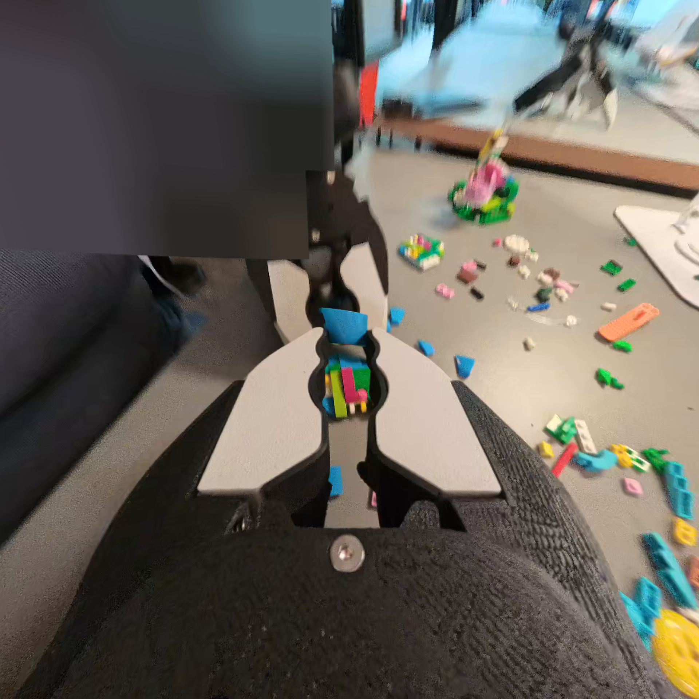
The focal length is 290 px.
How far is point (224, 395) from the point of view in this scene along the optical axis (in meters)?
0.089

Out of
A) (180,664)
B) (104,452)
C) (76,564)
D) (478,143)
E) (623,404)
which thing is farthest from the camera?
(478,143)

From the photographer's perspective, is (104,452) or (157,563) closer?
(157,563)

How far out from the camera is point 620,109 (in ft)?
2.090

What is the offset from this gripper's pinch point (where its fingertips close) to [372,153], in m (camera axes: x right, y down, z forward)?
(0.042, -0.342, 0.378)

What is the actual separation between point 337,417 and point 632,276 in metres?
0.379

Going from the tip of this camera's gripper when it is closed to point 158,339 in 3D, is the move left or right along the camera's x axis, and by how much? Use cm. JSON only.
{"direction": "left", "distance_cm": 19.3}

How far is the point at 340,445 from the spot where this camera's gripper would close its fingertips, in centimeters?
8.9

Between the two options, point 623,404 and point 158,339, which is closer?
point 623,404

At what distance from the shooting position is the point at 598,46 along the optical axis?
47.6 cm

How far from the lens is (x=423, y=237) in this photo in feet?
1.122

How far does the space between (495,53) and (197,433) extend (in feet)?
5.089

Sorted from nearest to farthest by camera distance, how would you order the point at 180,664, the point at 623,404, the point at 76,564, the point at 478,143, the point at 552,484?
the point at 180,664 < the point at 552,484 < the point at 76,564 < the point at 623,404 < the point at 478,143

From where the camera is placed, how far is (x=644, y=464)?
0.197 meters

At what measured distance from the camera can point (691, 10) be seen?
66.8 cm

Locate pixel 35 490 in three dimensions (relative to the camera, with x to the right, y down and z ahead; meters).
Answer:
(-0.207, 0.093, 0.193)

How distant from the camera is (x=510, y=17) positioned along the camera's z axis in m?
3.071

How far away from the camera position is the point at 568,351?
0.852ft

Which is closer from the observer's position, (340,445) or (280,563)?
(280,563)

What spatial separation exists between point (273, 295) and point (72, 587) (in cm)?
18.5

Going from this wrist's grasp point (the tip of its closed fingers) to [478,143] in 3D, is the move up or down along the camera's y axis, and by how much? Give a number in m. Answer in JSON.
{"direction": "up", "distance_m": 0.345}

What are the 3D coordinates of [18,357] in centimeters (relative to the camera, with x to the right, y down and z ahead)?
(-18.0, 0.4, 16.0)

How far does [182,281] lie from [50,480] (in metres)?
1.262

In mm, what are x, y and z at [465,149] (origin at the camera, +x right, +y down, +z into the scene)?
(212, -367, 537)

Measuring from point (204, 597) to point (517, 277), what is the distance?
0.364 metres

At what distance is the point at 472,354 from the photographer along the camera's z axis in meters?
0.251

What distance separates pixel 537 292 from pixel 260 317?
27.8 centimetres
